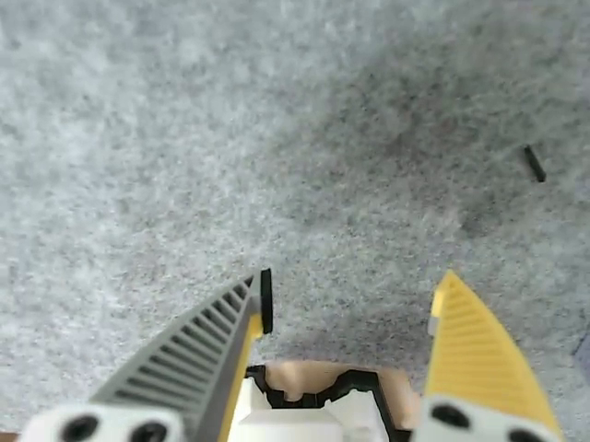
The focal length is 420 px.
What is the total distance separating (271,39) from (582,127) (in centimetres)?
8.2

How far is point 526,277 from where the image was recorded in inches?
5.61

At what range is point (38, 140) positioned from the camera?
0.11m

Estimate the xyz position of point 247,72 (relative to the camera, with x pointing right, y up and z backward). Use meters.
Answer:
(-0.009, 0.034, -0.099)

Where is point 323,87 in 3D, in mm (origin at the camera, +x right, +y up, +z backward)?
(9, 31, -101)

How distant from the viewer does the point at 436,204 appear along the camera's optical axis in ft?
0.40

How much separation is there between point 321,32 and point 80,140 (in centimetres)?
6.7

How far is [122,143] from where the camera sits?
110 millimetres

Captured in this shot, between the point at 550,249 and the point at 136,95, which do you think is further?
the point at 550,249

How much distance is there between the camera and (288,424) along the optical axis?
0.497 ft

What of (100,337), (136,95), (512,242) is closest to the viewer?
(136,95)

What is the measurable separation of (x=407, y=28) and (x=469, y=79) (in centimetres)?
2.0

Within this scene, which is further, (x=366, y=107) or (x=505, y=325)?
(x=505, y=325)

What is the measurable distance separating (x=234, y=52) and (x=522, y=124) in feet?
0.24

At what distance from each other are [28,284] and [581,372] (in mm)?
215

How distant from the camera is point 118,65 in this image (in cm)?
9.8

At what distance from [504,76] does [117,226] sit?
11.2 centimetres

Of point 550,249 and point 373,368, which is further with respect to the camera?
point 373,368

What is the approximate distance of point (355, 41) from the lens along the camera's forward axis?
0.10m

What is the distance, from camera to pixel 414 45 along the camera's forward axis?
95 millimetres

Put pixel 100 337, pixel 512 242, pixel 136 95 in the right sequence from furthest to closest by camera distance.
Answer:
pixel 100 337, pixel 512 242, pixel 136 95

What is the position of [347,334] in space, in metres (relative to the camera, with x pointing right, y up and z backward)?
(0.024, -0.046, -0.162)

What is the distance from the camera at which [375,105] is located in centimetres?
10.4
